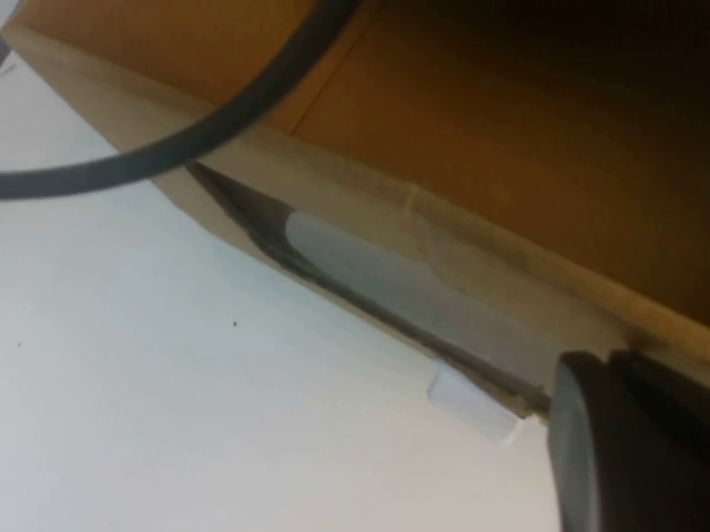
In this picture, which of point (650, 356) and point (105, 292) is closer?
point (650, 356)

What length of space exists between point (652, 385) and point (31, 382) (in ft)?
1.581

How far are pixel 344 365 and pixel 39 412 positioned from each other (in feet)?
0.734

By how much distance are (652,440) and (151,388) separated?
0.421m

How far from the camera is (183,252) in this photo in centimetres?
50.4

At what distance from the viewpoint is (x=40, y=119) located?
608 mm

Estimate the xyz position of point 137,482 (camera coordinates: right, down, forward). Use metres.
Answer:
(-0.135, 0.136, 0.437)

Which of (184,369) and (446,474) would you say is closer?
(446,474)

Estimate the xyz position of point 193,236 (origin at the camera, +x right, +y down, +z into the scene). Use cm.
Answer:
(-11.5, -2.8, 50.8)

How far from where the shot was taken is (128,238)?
52.3cm

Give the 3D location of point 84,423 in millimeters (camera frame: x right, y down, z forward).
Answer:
(-180, 104, 465)

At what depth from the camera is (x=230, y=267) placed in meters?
0.488

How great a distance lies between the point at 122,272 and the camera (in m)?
0.511

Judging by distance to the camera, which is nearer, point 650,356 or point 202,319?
point 650,356

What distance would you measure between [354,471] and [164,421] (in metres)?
0.136

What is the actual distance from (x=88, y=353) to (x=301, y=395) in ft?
0.555

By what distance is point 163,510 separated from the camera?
42.4 cm

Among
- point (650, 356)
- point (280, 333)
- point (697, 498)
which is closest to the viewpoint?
point (697, 498)

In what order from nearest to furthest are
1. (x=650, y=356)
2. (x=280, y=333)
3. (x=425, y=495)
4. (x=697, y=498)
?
(x=697, y=498)
(x=650, y=356)
(x=425, y=495)
(x=280, y=333)

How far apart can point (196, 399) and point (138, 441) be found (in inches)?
1.86

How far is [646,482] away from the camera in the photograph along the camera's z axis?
7.3 centimetres

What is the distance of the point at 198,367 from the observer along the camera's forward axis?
460 millimetres

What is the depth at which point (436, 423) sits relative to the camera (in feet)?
1.318
